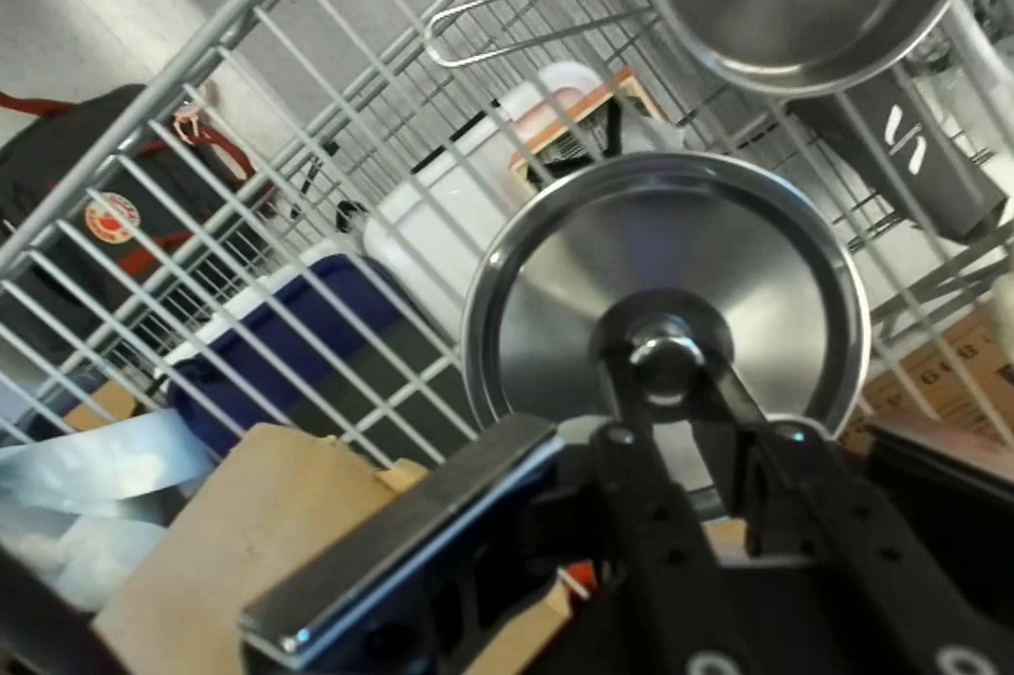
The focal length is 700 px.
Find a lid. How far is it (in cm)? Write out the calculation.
Location: (673, 237)
Endpoints: (473, 286), (864, 295)
Size in the image = √((864 − 473)² + (295 − 286)²) = 391 px
True size ≈ 10.6 cm
Depth = focal length × true size / size in the image = 700 × 10.6 / 391 = 19.0 cm
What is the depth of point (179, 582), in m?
0.25
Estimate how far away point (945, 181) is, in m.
0.67
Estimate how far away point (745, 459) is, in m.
0.14
